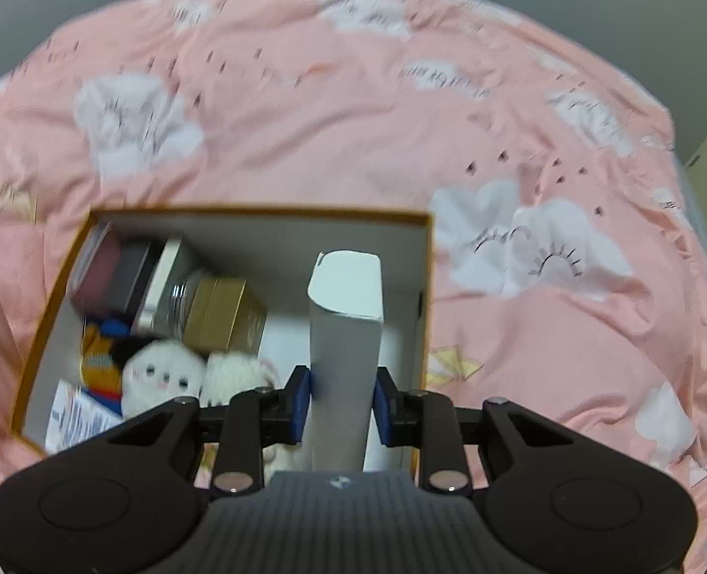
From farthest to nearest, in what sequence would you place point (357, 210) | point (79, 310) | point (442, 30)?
point (442, 30), point (79, 310), point (357, 210)

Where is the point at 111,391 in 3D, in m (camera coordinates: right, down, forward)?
(-0.200, 0.087, 0.247)

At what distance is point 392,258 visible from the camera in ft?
0.895

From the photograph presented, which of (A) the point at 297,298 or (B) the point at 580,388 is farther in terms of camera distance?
(A) the point at 297,298

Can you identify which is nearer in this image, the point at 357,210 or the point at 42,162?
the point at 357,210

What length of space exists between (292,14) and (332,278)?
71.3 centimetres

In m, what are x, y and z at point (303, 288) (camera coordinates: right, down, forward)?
(-0.046, 0.002, 0.334)

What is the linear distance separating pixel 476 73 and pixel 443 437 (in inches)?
28.10

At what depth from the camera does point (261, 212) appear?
0.798 feet

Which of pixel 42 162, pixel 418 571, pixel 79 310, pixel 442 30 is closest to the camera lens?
pixel 418 571

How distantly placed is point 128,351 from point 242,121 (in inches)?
11.16

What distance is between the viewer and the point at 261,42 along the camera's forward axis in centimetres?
52.5

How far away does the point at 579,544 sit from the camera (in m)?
0.036

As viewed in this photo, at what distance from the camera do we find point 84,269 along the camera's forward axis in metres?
0.250

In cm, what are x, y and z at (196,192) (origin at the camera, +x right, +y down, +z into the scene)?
(-17.1, -10.3, 36.5)

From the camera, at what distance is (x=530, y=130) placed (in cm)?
51.1

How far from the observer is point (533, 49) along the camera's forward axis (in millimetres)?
761

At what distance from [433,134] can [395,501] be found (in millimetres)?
403

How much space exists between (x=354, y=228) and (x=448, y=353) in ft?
0.413

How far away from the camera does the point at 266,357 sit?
1.007ft

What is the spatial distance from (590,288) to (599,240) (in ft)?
0.180

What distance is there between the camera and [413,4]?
25.60 inches

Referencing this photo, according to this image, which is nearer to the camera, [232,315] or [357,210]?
[357,210]
